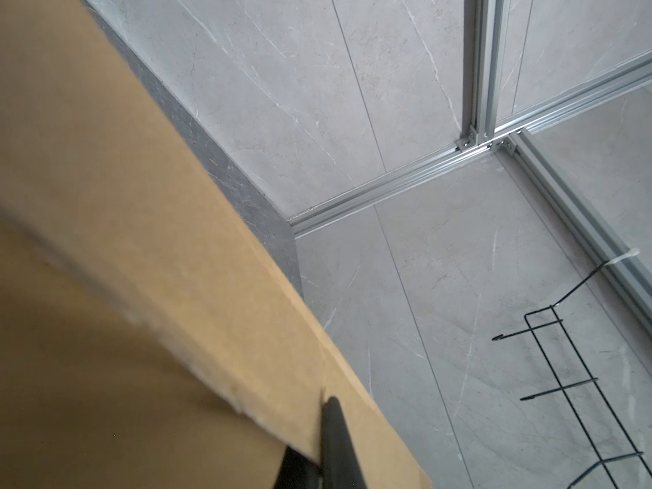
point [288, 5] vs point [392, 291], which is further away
Point [392, 291].
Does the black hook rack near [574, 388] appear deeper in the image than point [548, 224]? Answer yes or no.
No.
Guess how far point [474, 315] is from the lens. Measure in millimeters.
Roughly 475 mm.
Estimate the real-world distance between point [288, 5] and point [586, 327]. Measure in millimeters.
Roughly 564 mm.
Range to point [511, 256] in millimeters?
Roughly 488 mm.
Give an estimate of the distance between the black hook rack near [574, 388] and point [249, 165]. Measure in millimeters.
Roughly 578 mm.
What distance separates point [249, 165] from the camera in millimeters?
Roughly 515 mm.
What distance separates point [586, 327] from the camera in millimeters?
Roughly 414 mm.
